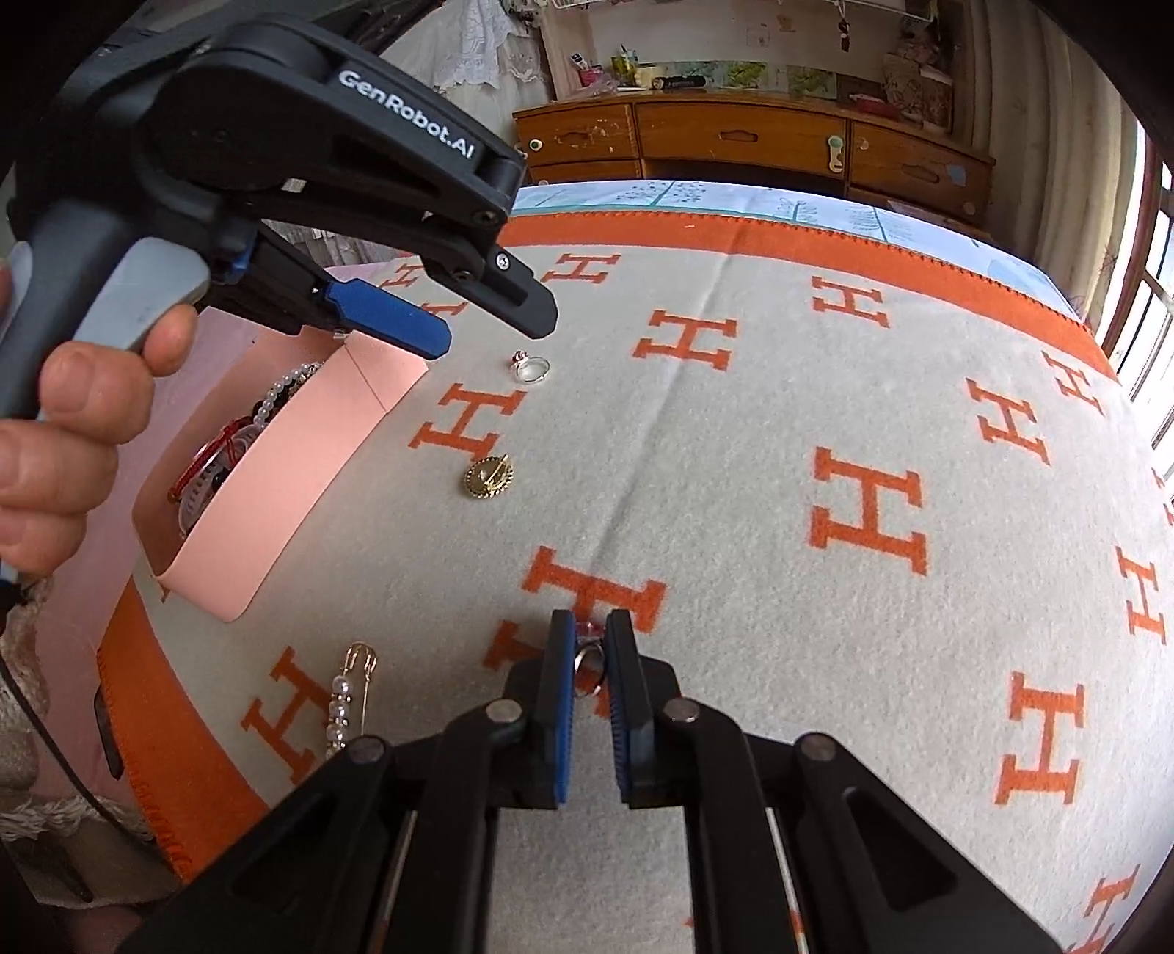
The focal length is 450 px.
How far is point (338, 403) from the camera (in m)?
0.18
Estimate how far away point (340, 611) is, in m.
0.15
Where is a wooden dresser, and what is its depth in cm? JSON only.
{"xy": [752, 137], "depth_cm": 68.5}
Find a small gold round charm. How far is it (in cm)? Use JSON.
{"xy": [491, 475], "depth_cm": 17.2}
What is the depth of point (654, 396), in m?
0.18
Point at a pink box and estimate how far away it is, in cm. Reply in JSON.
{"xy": [230, 551], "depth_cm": 14.9}
